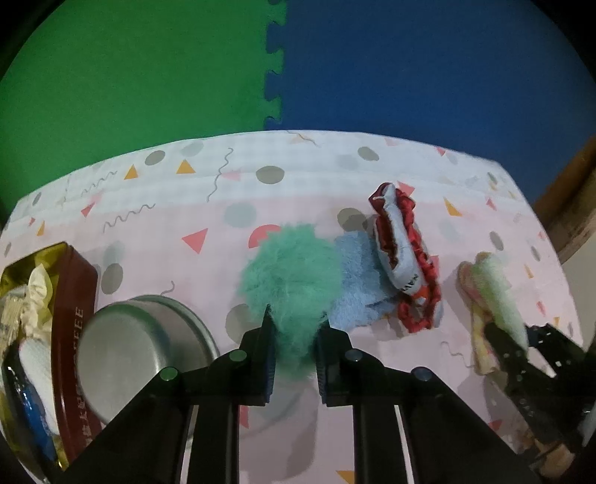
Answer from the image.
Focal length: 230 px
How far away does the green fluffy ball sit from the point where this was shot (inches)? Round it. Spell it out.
Five inches
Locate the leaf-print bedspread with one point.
No leaf-print bedspread visible
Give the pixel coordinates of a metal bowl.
(141, 354)
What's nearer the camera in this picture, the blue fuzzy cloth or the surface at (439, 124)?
The blue fuzzy cloth
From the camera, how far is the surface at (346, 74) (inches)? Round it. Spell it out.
Nine inches
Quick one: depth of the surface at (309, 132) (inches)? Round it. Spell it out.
Twelve inches
